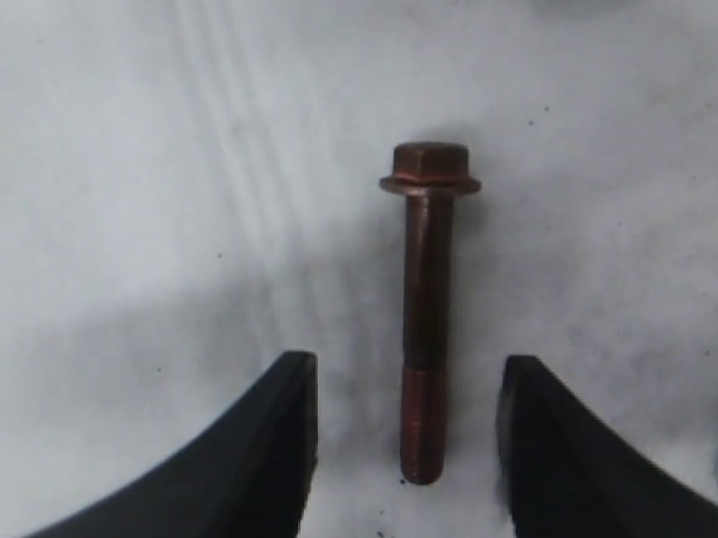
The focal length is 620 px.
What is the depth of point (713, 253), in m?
0.137
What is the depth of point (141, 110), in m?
0.125
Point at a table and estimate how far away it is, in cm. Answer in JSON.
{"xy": [153, 144], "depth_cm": 12.6}
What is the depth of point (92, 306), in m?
0.129
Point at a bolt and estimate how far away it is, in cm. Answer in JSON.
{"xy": [428, 283], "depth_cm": 12.7}
